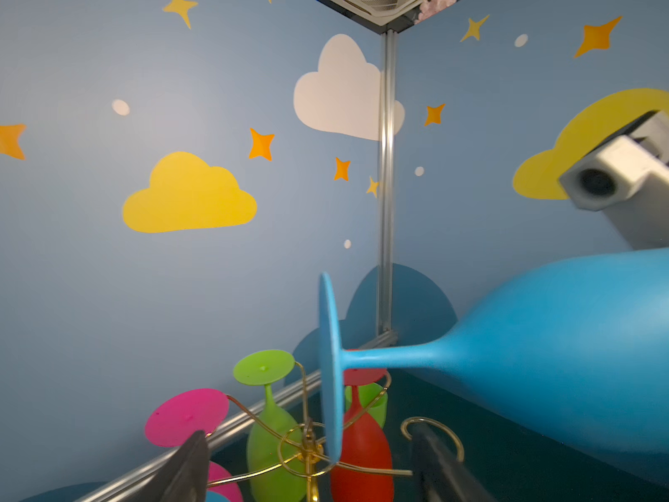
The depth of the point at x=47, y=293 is 373 mm.
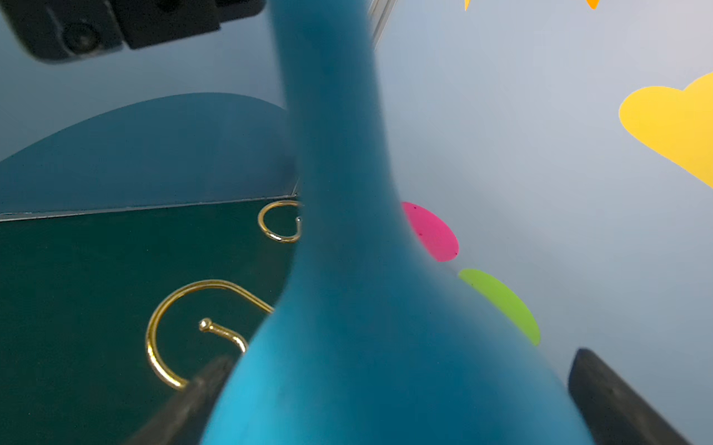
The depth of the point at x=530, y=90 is 528 mm.
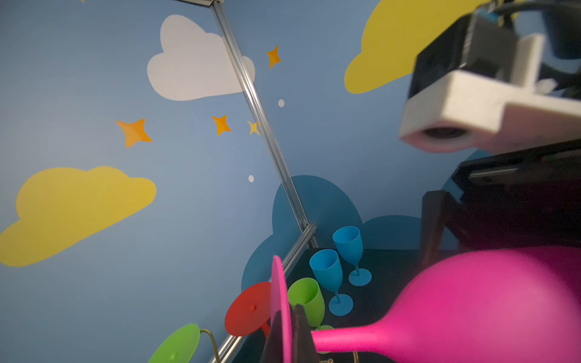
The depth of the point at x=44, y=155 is 359 mm.
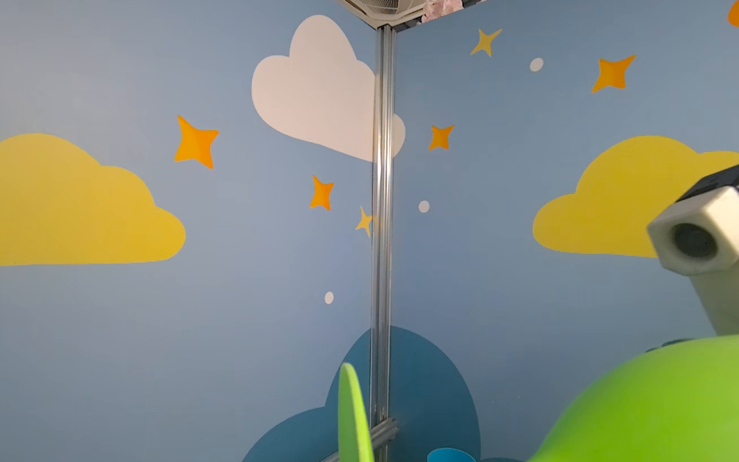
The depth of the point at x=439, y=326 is 814 mm.
